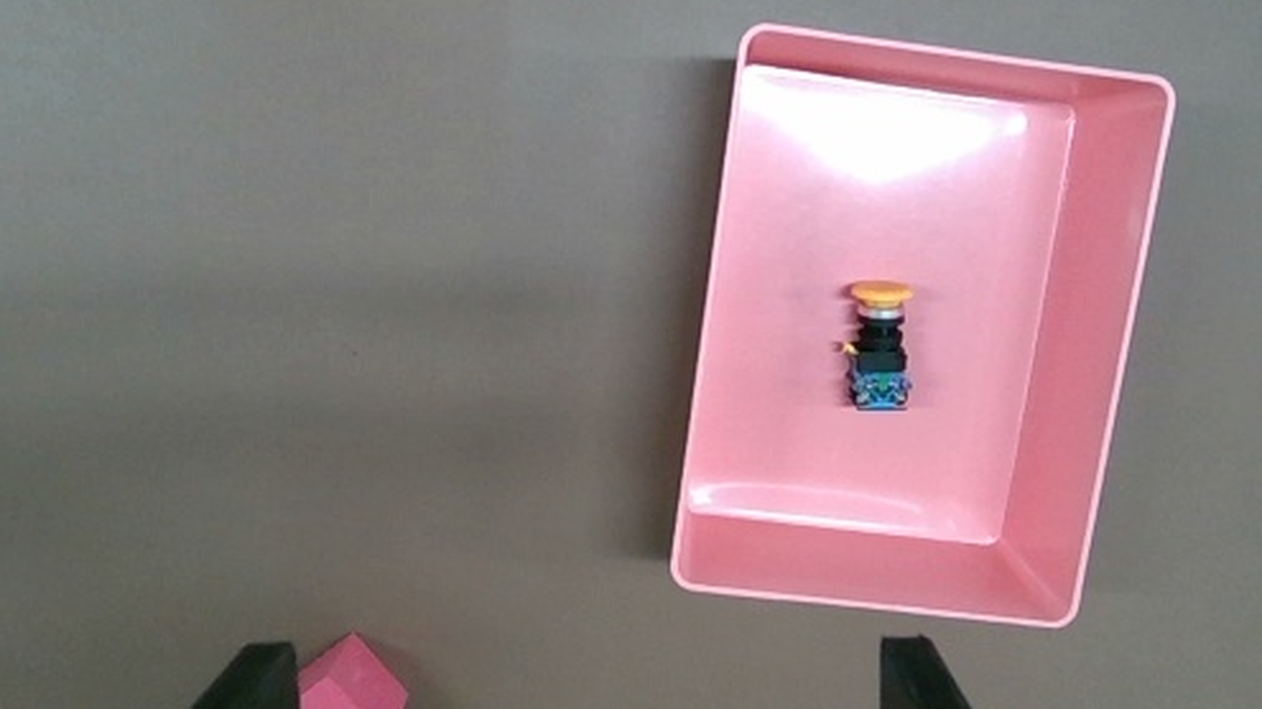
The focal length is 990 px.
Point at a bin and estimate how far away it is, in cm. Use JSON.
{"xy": [865, 575], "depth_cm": 61.1}
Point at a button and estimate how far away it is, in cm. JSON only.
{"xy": [878, 348], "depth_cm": 62.3}
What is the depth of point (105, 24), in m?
0.615
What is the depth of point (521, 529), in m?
0.668
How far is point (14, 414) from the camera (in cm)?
65.0
